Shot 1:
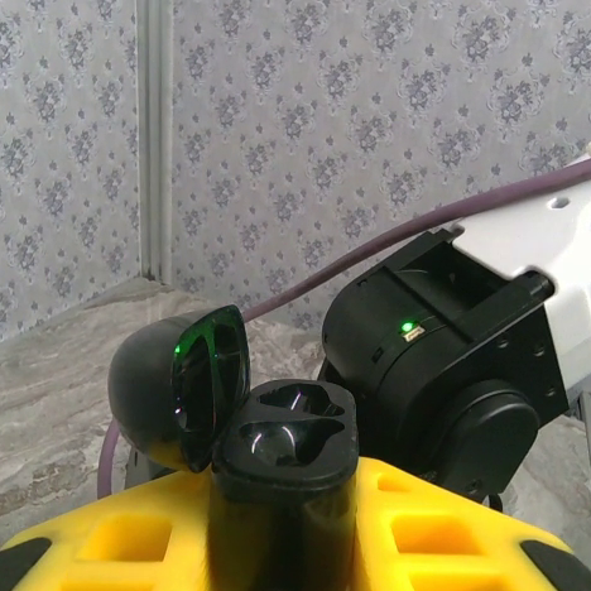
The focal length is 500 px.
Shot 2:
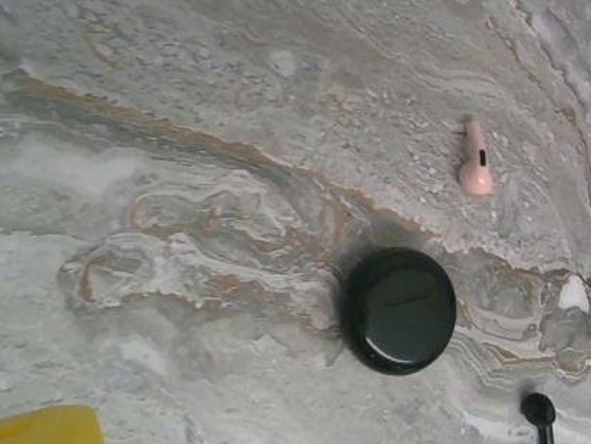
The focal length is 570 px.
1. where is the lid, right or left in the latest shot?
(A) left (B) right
B
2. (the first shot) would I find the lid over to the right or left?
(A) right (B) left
B
